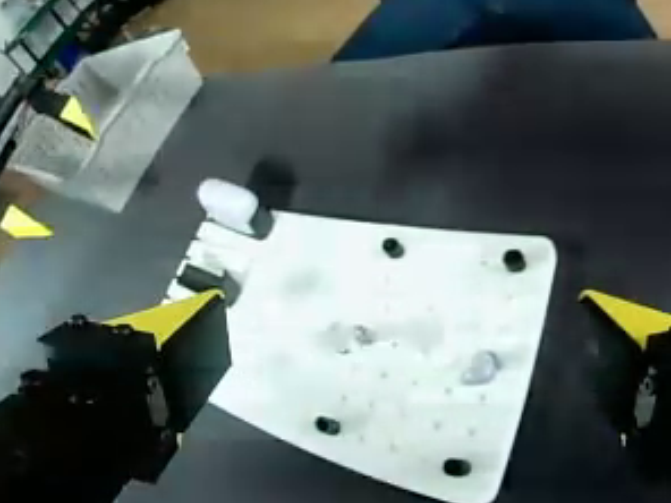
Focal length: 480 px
In this image, is pixel <422, 177> over 0.14 metres away from the camera?
=> Yep.
How far does the camera sit from pixel <604, 80>? Give it in metres. Roughly is fine.
=> 0.29
What's the camera's distance to pixel <116, 28>? Give it in metres. Roughly is fine.
=> 2.90
What's the distance from my viewpoint to pixel <198, 263>? Give it in metres. Roughly is fine.
=> 0.41
Which one is closer up, pixel <493, 273> or pixel <266, 48>?
=> pixel <493, 273>
If I drew a straight line from pixel <493, 273> to pixel <422, 279>, how long would it be? Give it in metres. Roughly is fine.
=> 0.04
Depth reading at pixel <422, 279>? Give it in metres. Roughly is fine.
=> 0.29
